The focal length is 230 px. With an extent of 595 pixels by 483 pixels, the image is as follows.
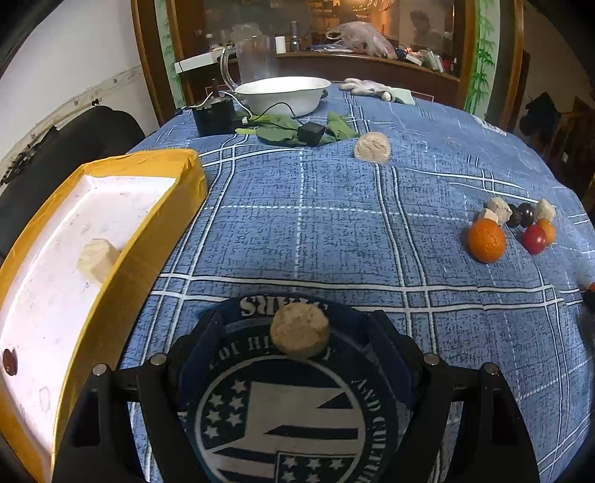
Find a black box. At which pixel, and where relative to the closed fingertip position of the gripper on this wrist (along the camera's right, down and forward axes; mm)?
(214, 117), offset (-106, -210, 119)

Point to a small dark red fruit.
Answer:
(9, 361)

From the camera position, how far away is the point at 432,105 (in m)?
0.386

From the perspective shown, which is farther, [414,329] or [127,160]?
[127,160]

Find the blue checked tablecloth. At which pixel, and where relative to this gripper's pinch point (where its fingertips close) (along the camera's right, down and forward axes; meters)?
[334, 230], offset (0.028, -0.049, 0.031)

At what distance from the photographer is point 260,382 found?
101 millimetres

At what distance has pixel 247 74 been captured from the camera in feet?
1.113

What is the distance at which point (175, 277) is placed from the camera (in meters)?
0.142

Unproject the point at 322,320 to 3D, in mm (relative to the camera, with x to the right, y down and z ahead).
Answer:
(13, 34, 109)

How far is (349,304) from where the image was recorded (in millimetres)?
127

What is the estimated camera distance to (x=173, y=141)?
0.926ft

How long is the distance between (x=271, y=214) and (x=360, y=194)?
0.077 meters

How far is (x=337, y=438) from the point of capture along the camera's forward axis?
8.1cm

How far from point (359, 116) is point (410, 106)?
0.171 m

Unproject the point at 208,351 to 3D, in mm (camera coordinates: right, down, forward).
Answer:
(-39, 45, 91)

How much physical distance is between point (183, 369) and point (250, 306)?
0.207ft

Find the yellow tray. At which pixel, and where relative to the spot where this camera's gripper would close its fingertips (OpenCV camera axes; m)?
[123,260], offset (-0.095, -0.030, -0.029)

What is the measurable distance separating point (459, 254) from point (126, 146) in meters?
1.221

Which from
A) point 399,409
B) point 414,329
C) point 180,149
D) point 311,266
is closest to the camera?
point 399,409

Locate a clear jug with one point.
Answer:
(257, 61)

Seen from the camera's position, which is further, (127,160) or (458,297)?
(127,160)

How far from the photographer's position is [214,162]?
22.6cm

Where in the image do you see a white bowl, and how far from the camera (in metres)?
(281, 94), 0.252 metres
